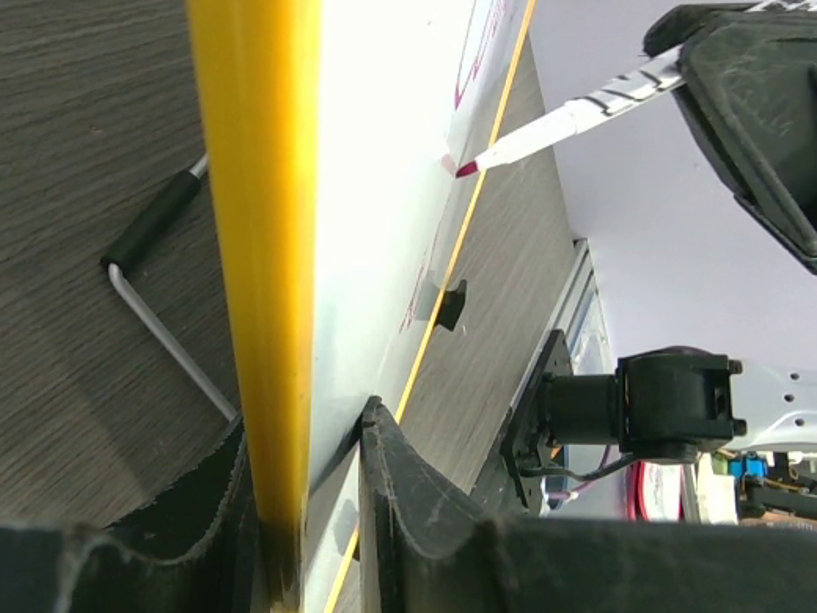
For this image, determine the depth of the marker. Tell me briefly. About 17.0 centimetres.
Which side would I find the marker on relative to my fingers, left or right? Tell me briefly. Hmm, right.
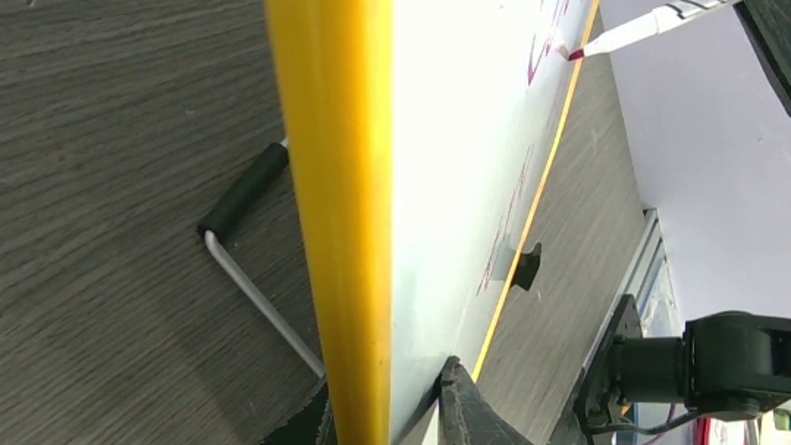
For this image, determine the depth of the marker. Tell me briefly. About 22.4 centimetres.
Which side would I find the marker on relative to my fingers, left or right? Tell me briefly. Hmm, right.
